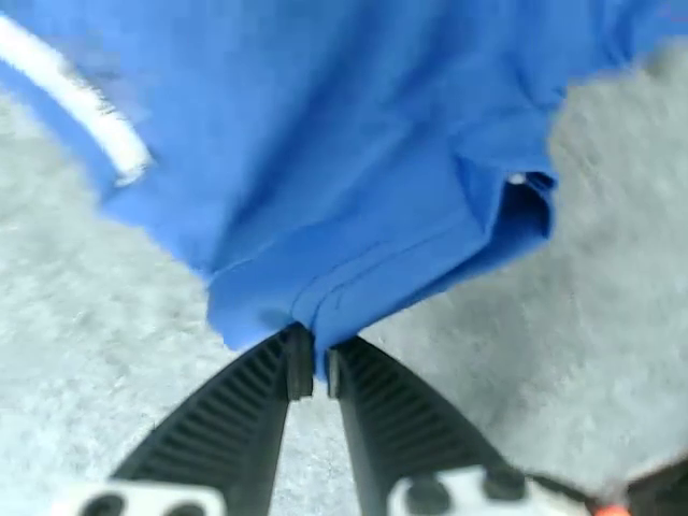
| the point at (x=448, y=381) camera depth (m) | 0.239 |
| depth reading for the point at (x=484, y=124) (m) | 0.175 |
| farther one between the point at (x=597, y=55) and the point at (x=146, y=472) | point at (x=597, y=55) |
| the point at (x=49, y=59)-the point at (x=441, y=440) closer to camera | point at (x=441, y=440) |
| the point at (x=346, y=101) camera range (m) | 0.179 |
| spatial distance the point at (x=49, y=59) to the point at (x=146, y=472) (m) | 0.168 |
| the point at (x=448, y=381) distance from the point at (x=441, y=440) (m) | 0.157 |
